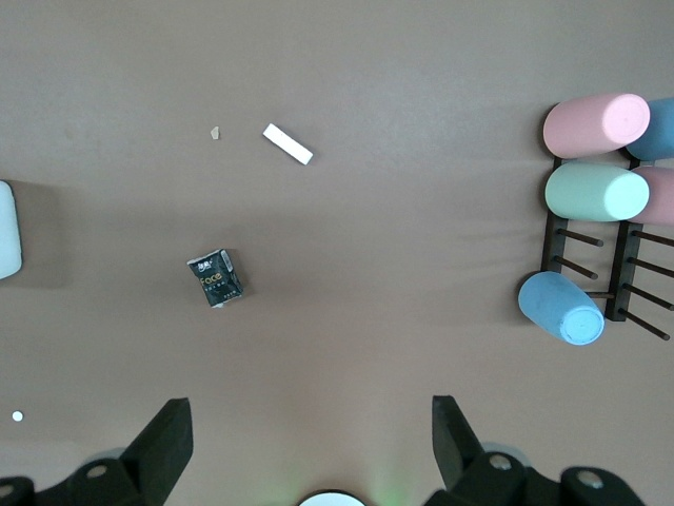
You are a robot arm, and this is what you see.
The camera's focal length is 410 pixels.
Prompt: What direction should the gripper shift laterally to get closer to the white paper scrap?
Response: left

Prompt: left or right: which way must the black snack packet shift to be centred horizontally in the frame?
Response: right

Prompt: With respect to the picture, does the black snack packet head down or up to reach the white paper scrap?
Response: up

Prompt: Is a 88 centimetres forward movement of the gripper going to undershoot the black snack packet with the fingertips?
Response: No.

